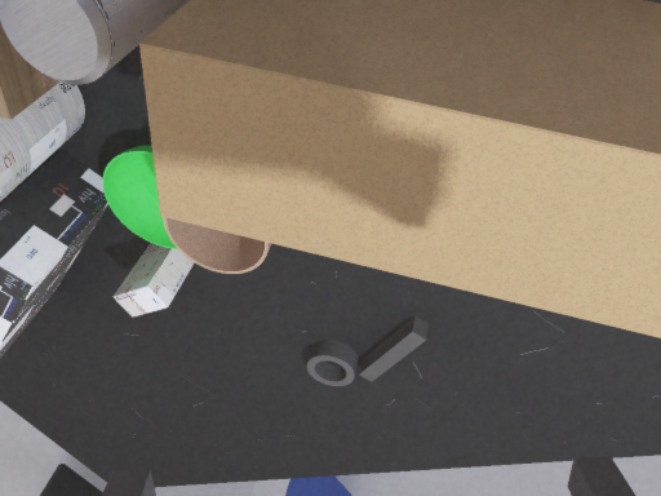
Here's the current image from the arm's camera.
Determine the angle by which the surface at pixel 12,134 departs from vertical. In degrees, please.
0

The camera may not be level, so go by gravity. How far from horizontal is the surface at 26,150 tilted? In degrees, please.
90

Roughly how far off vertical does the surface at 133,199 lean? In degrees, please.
34

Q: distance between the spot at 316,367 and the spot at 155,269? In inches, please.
7.6

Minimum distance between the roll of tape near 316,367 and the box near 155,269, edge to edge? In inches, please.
5.8

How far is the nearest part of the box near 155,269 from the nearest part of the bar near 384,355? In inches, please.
7.4

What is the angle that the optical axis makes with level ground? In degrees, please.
47

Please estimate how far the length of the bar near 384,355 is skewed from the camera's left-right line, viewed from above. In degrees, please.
60

